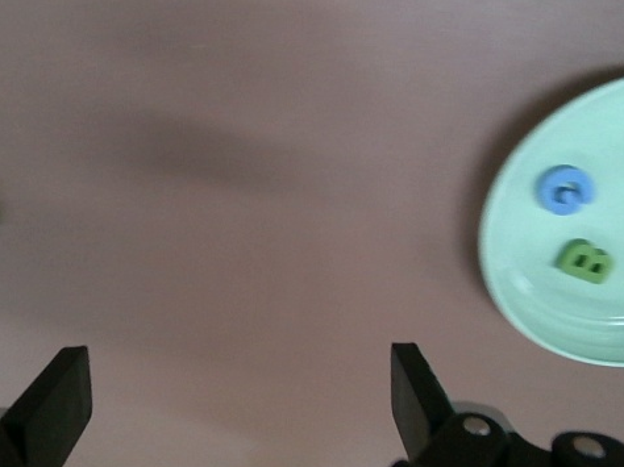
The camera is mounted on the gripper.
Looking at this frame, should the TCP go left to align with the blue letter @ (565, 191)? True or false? false
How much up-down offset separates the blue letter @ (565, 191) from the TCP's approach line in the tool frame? up by 2.6 cm
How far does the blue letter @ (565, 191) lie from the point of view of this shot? 32.2 cm
